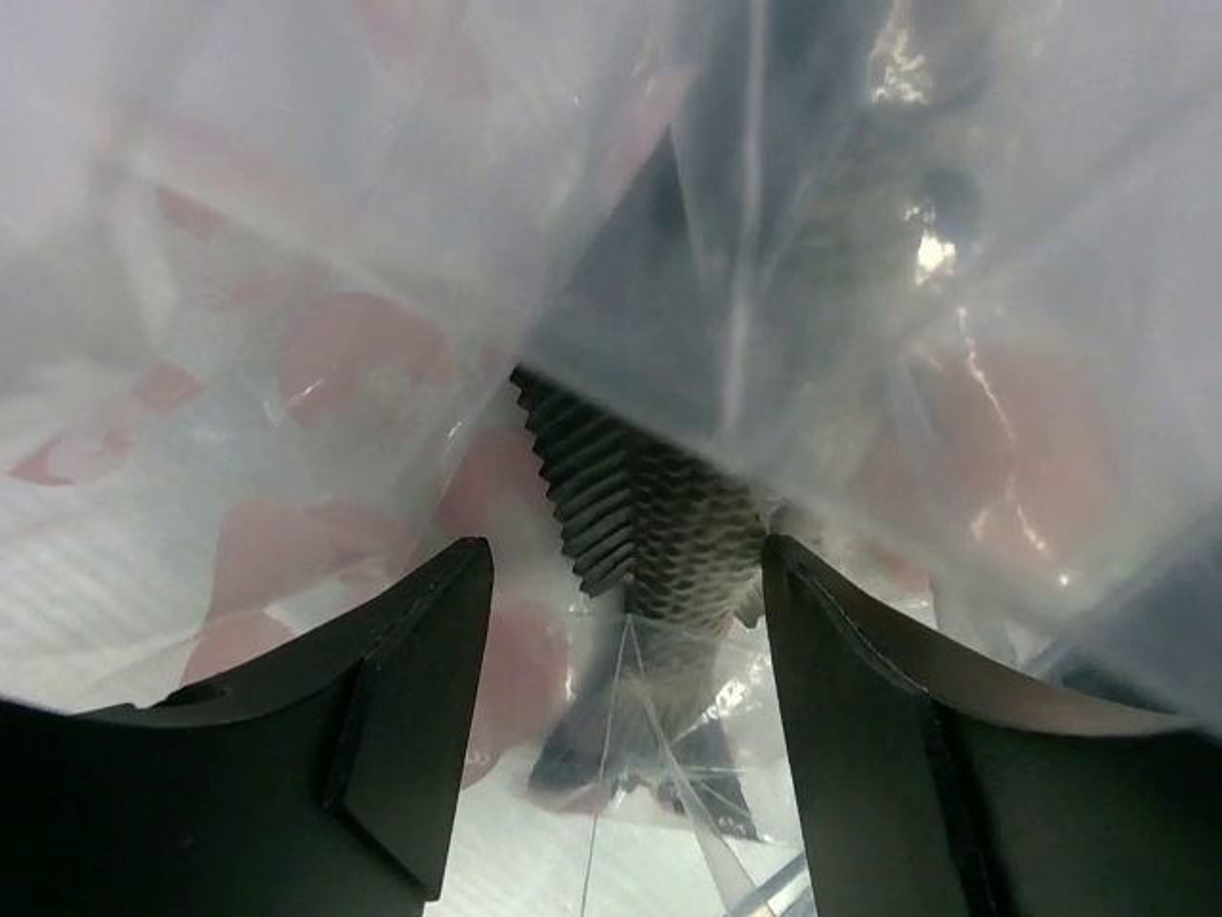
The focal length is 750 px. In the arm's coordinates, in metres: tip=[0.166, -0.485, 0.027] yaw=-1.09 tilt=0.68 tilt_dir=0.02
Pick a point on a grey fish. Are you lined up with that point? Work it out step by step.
Grey fish: pixel (640, 507)
Where the gripper would land if it went straight down: (617, 546)
Offset right in the picture ≈ 0.004 m
Offset up in the picture ≈ 0.009 m
Picture right, in the arm's axes = (cos(yaw), sin(yaw)) = (cos(-1.09), sin(-1.09)) = (0.462, -0.887)
Picture up, in the arm's axes = (-sin(yaw), cos(yaw)) = (0.887, 0.462)
Move = offset right * picture right + offset up * picture up = 0.004 * (0.462, -0.887) + 0.009 * (0.887, 0.462) = (0.010, 0.001) m
Target = tip + move = (0.166, -0.485) + (0.010, 0.001) = (0.176, -0.484) m
Distance to move = sqrt(0.010^2 + 0.001^2) = 0.010 m
Lined up (within 0.02 m)? 0.010 < 0.02, so yes
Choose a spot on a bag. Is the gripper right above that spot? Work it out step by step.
Bag: pixel (287, 230)
Where the gripper would land if it went straight down: (617, 546)
Offset right in the picture ≈ -0.056 m
Offset up in the picture ≈ 0.063 m
Picture right, in the arm's axes = (cos(yaw), sin(yaw)) = (cos(-1.09), sin(-1.09)) = (0.462, -0.887)
Picture up, in the arm's axes = (-sin(yaw), cos(yaw)) = (0.887, 0.462)
Move = offset right * picture right + offset up * picture up = -0.056 * (0.462, -0.887) + 0.063 * (0.887, 0.462) = (0.030, 0.079) m
Target = tip + move = (0.166, -0.485) + (0.030, 0.079) = (0.196, -0.406) m
Distance to move = sqrt(0.030^2 + 0.079^2) = 0.085 m
Lined up (within 0.02 m)? 0.085 >= 0.02, so no
